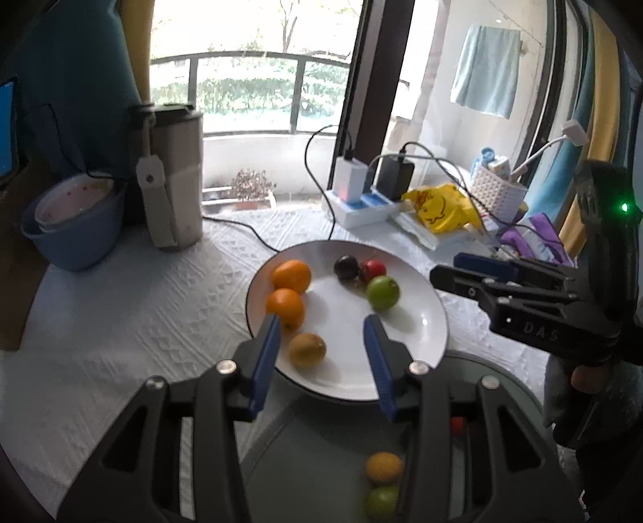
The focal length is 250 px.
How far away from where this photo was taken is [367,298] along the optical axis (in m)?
0.243

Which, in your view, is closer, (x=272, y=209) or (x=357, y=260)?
(x=357, y=260)

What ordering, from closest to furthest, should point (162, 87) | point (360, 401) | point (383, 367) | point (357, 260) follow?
point (383, 367) → point (360, 401) → point (357, 260) → point (162, 87)

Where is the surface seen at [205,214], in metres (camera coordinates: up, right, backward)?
(0.066, -0.166, -0.326)

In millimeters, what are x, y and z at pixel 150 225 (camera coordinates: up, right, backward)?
(35, -171, -205)

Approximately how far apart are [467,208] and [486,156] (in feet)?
0.464

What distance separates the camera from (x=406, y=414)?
65 millimetres

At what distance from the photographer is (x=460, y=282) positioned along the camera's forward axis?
0.146m

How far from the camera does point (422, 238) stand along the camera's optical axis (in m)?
0.332

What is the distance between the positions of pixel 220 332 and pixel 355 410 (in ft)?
0.420

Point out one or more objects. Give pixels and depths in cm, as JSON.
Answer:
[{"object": "white plate", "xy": [422, 350], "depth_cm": 19.1}, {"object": "grey tray", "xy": [321, 462], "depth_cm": 12.5}]

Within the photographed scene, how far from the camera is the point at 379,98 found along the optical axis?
0.353 meters

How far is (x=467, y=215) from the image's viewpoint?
0.336m

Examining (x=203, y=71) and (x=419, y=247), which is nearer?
(x=419, y=247)

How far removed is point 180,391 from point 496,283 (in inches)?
6.71

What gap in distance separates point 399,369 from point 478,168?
18.81 inches

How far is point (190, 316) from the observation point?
0.656 feet

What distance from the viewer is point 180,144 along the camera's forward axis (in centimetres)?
18.8
